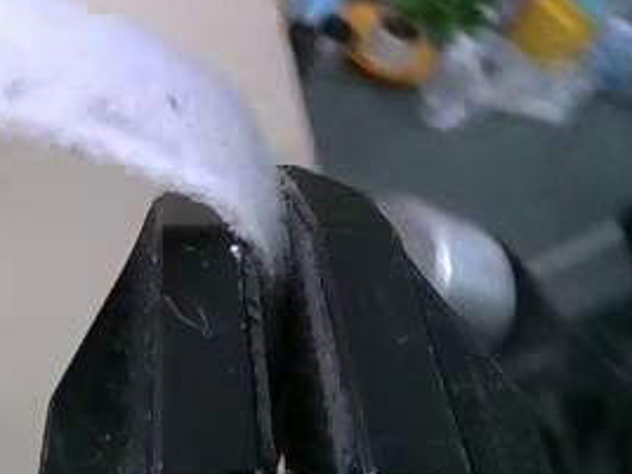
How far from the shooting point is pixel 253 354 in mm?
66

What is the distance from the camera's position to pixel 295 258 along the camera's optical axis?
7.6 centimetres

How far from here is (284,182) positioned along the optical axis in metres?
0.083

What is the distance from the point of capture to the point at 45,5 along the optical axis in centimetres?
6.4

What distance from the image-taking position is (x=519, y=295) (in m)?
0.435

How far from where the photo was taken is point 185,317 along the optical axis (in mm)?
67

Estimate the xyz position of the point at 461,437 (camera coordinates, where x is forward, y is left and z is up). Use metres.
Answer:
(0.064, -0.009, -0.013)

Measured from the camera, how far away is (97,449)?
2.42 inches

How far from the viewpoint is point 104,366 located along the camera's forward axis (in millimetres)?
67

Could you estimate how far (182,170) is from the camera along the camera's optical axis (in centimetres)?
7.0
